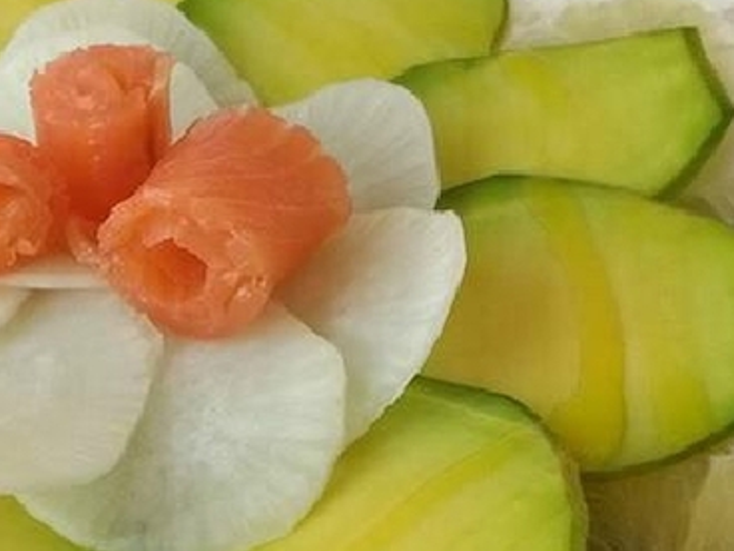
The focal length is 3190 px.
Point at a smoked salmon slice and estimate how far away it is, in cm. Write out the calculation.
Pixel: (222, 222)
Opposite edges: (128, 300), (320, 142)
Size in the image = √((320 - 128)² + (300 - 142)²) = 249 px
Physical size ≈ 3.5 cm
Distance from the camera = focal length × physical size / size in the image = 3190 × 3.5 / 249 = 44.8 cm
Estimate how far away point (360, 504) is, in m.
0.437
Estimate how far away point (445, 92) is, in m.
0.493
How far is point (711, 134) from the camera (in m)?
0.485
